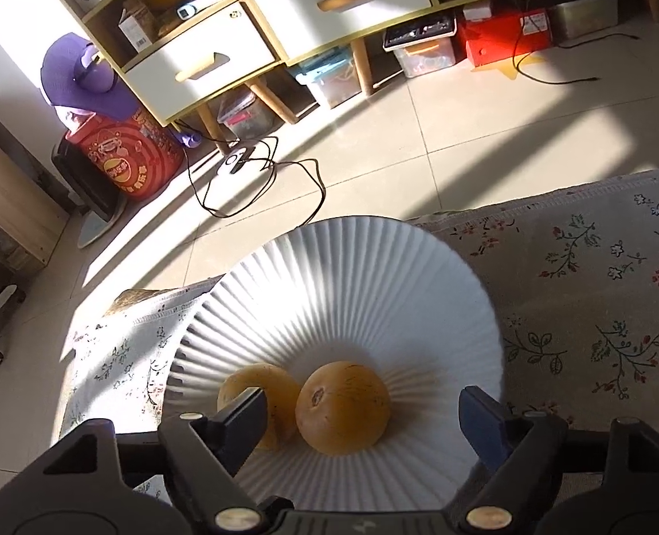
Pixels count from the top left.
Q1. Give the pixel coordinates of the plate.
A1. (366, 273)

